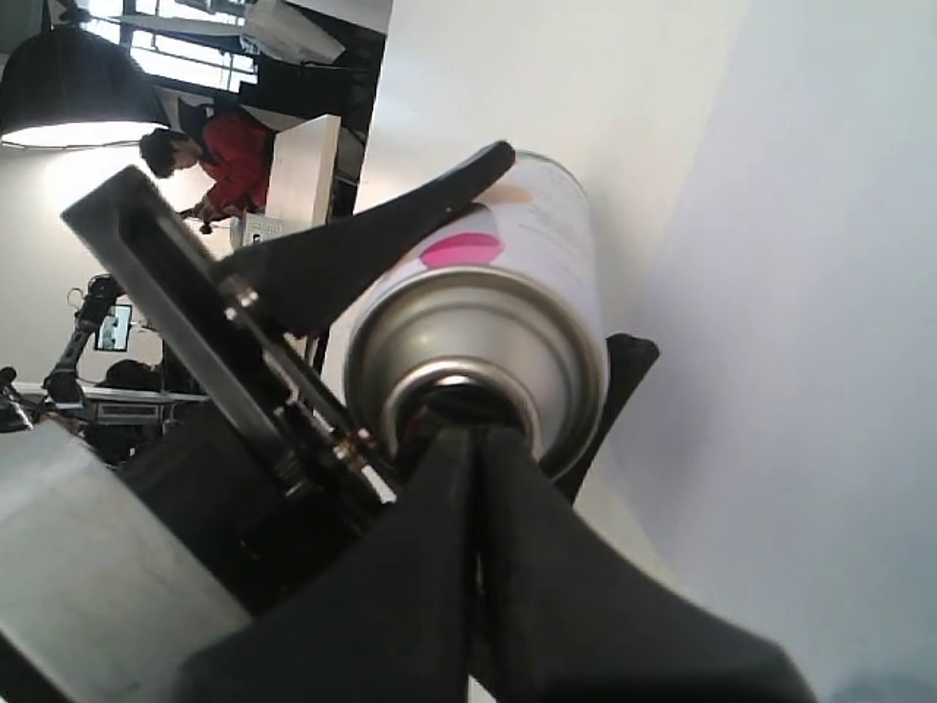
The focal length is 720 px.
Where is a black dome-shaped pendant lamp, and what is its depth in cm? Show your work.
Pixel: (73, 91)
Edges: (32, 146), (125, 52)
Span in the image = sqrt((125 - 32)**2 + (146 - 52)**2) = 132 px
Actual span ~ 53.3 cm
Depth = focal length * actual span / span in the image = 720 * 53.3 / 132 = 290.7 cm
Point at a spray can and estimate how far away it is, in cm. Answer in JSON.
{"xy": [486, 315], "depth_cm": 13.3}
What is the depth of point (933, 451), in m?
0.16
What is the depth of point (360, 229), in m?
0.15
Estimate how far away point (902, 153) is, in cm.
17.3
